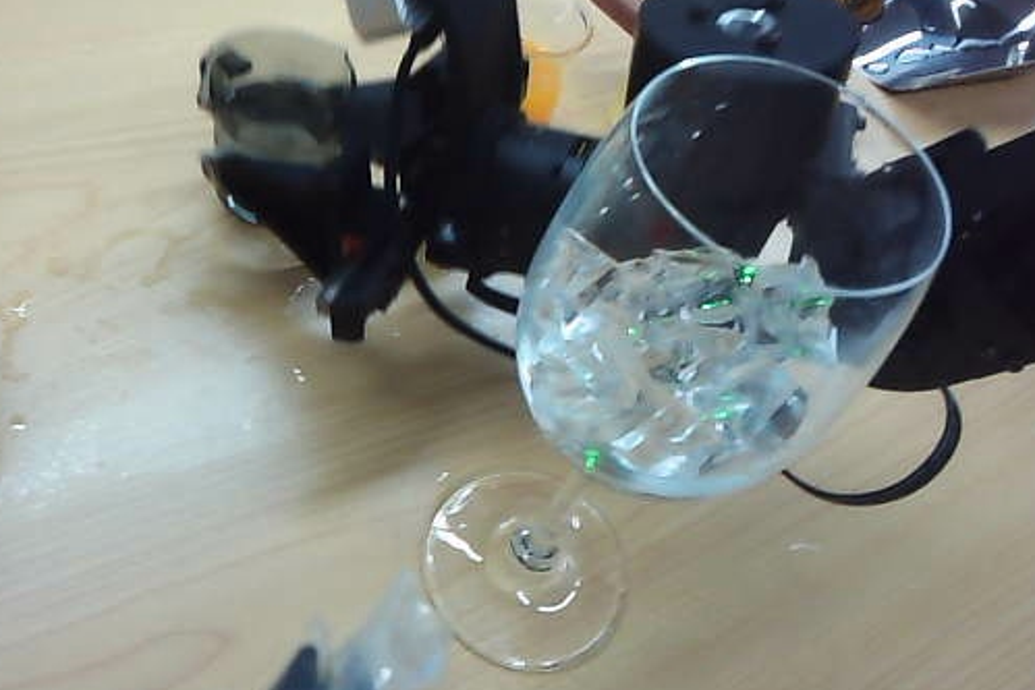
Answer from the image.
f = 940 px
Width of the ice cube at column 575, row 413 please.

To grasp the ice cube at column 575, row 413, the gripper must open about 2.3cm.

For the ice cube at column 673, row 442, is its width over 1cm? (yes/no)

Yes.

